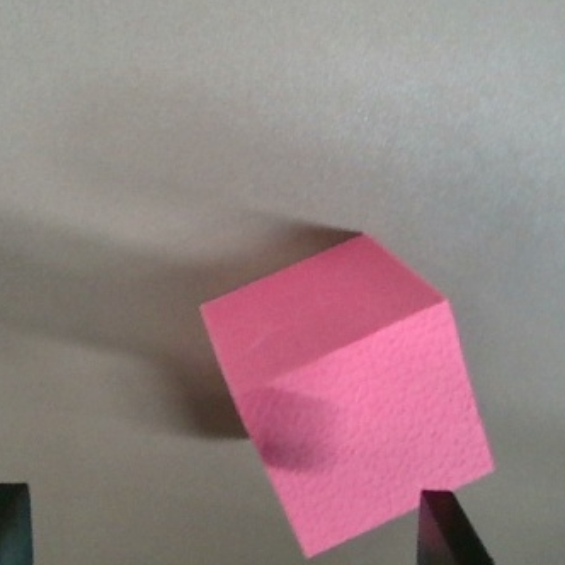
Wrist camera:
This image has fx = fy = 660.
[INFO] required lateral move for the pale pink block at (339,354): Right.
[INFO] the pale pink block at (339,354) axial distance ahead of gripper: 8 mm.
